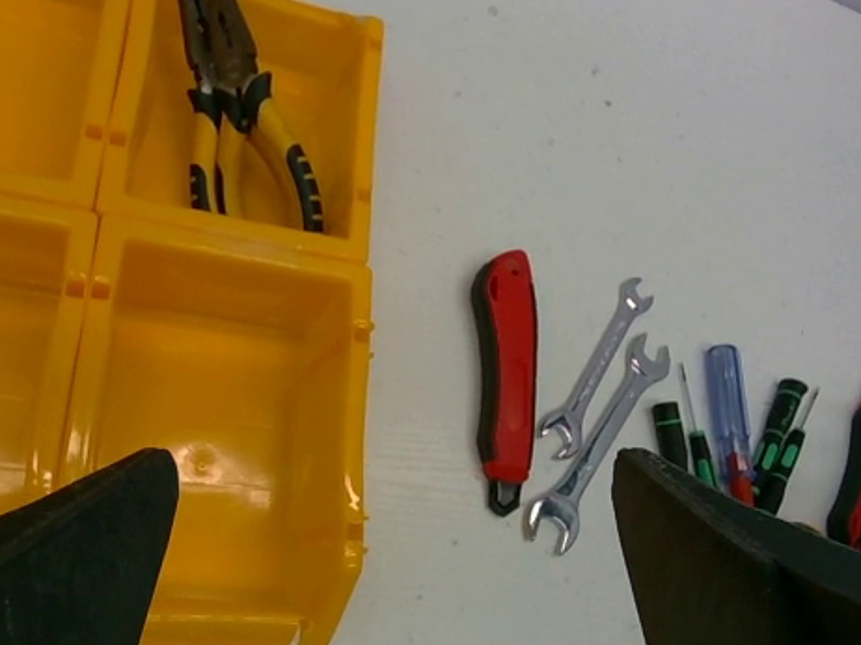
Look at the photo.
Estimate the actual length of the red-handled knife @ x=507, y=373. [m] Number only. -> 0.139
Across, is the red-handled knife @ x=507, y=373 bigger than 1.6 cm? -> Yes.
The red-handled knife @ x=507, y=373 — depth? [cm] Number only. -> 42.5
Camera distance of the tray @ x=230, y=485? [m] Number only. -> 0.362
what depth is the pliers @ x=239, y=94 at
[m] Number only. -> 0.361
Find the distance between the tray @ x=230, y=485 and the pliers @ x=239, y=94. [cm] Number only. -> 19.5
